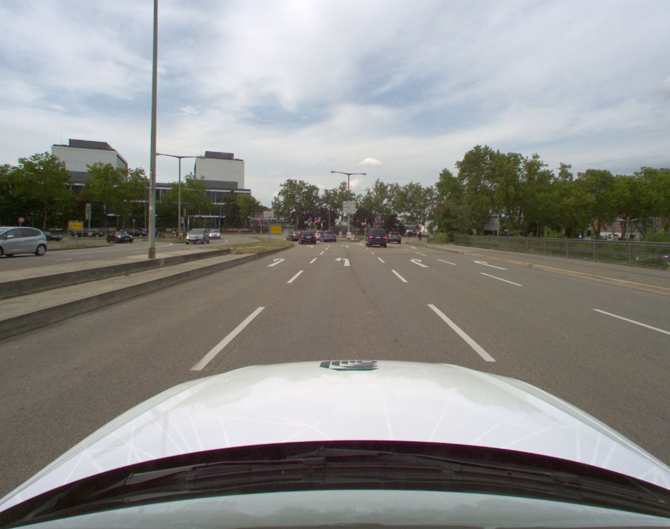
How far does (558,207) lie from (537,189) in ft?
18.6

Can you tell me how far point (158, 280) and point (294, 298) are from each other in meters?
3.97

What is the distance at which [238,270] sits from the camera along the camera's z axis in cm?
1294

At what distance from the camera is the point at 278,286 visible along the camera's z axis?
9293 millimetres

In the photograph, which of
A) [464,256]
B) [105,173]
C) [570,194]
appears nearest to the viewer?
[464,256]

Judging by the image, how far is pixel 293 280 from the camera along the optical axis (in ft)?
33.9

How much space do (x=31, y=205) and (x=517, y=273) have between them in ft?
268

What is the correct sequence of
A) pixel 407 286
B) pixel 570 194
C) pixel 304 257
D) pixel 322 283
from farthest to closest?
1. pixel 570 194
2. pixel 304 257
3. pixel 322 283
4. pixel 407 286

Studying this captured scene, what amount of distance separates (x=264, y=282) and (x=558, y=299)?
731 centimetres

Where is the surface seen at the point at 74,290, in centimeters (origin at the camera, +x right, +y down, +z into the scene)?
(-528, 49, 736)

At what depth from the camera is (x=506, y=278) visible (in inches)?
439

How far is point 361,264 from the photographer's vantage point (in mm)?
14602

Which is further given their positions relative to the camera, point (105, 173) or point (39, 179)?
point (105, 173)

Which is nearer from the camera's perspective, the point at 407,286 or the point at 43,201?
the point at 407,286

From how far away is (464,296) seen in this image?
25.9 feet

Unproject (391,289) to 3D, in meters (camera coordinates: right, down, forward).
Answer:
(1.41, 0.58, 8.64)

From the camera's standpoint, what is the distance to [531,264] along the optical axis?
15471 mm

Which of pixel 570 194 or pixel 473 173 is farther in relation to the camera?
pixel 570 194

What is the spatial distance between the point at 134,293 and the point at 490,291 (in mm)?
8416

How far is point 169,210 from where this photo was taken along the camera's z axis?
72.0m

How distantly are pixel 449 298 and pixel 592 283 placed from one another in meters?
6.02

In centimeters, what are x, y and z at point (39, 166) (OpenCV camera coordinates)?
(-5032, -1663, 5969)

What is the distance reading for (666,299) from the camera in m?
8.03
